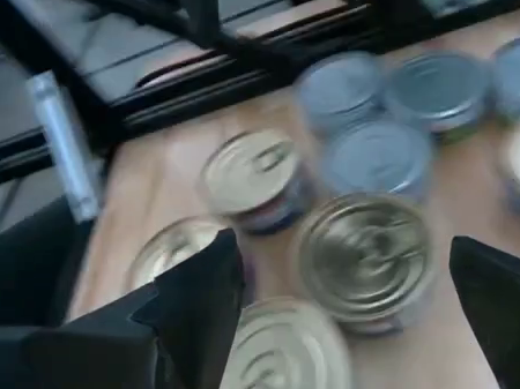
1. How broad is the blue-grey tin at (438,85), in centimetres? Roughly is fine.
roughly 8 cm
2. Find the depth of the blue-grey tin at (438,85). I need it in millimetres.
roughly 305 mm
